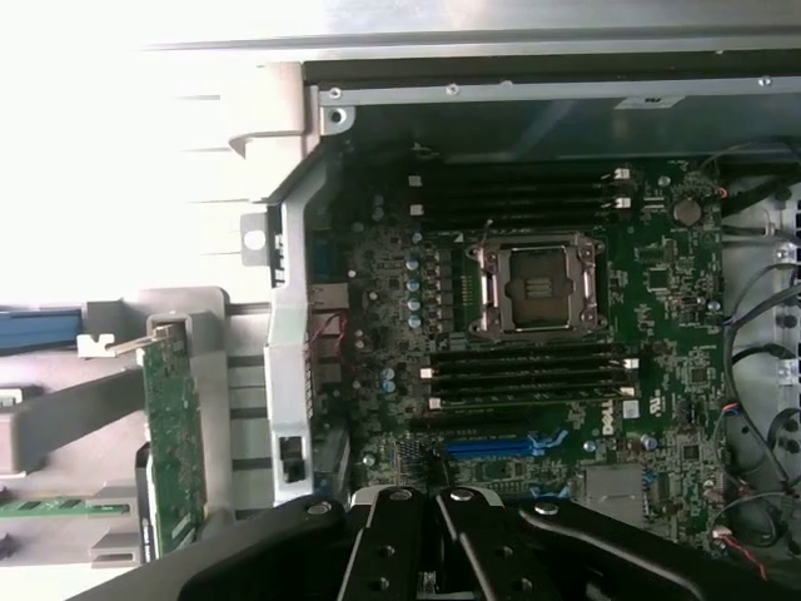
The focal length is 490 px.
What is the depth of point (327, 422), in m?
0.33
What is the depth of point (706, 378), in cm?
36.7
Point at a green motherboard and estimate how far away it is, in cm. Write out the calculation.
Location: (530, 353)
Endpoints: (336, 353), (721, 353)
Apparent size = 721 - 336 = 385 px
Real size ≈ 28.9 cm
Depth = focal length × real size / apparent size = 490 × 28.9 / 385 = 36.8 cm
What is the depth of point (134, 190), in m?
0.37
